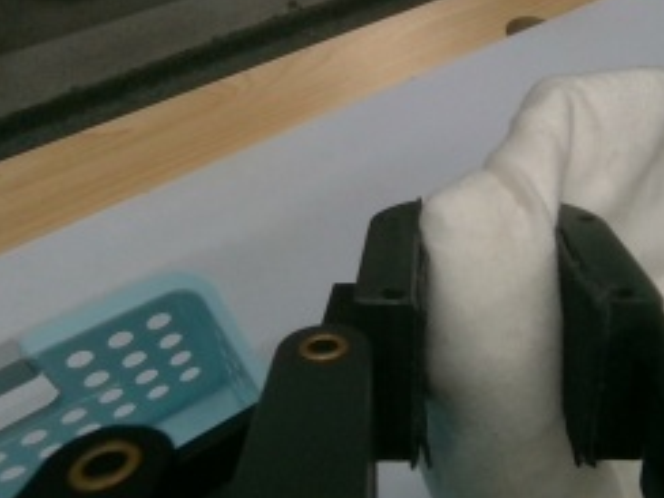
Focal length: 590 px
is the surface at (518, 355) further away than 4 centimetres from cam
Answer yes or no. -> Yes.
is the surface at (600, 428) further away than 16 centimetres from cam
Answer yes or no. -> No.
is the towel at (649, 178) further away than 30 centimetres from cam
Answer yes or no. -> No.
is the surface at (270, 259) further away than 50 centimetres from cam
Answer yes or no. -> No.
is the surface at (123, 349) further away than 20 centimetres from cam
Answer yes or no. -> Yes.
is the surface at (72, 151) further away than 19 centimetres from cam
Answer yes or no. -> Yes.
